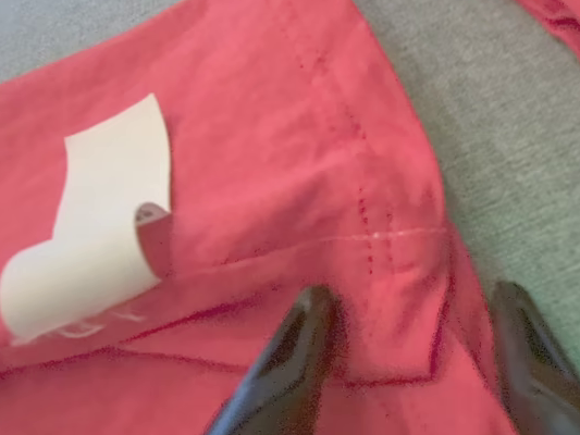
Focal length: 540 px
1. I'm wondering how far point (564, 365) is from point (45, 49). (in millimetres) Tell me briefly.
Estimated: 197 millimetres.
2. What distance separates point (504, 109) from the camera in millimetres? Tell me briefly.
About 111 millimetres.
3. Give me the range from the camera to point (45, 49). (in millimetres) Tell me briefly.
Around 207 millimetres.
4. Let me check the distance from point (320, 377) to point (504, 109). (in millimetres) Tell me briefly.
About 68 millimetres.
